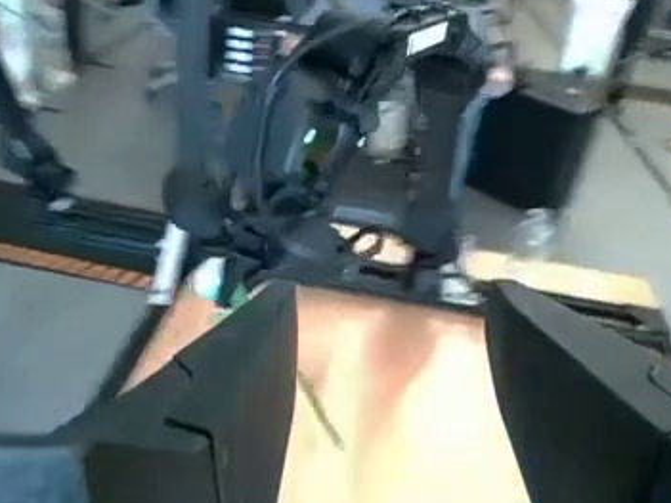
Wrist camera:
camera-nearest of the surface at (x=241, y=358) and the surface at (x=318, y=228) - The surface at (x=241, y=358)
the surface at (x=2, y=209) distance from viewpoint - 274.3 cm
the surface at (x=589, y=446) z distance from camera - 7.4 cm
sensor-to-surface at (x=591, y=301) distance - 103.8 cm
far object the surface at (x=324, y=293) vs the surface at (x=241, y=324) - The surface at (x=324, y=293)
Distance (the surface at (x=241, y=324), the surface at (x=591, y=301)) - 104.8 cm
